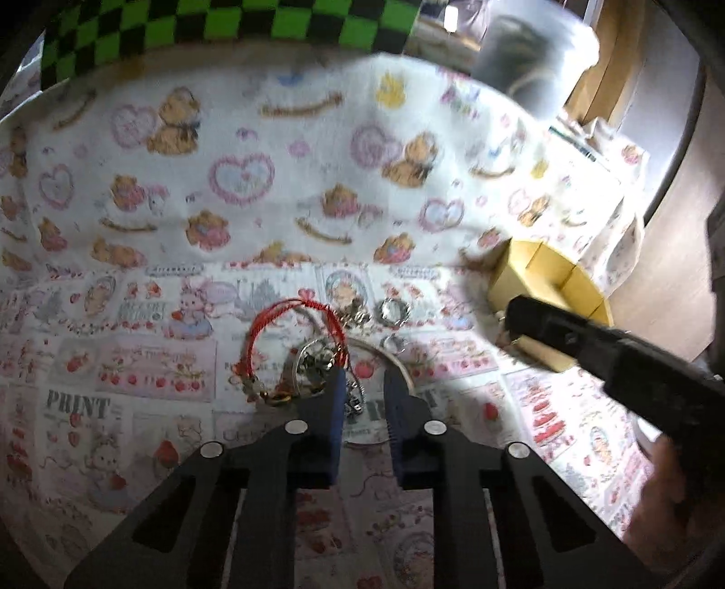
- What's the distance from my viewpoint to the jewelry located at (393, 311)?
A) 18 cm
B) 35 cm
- A
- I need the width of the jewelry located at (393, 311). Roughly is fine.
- 2 cm
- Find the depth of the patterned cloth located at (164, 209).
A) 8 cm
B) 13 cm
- B
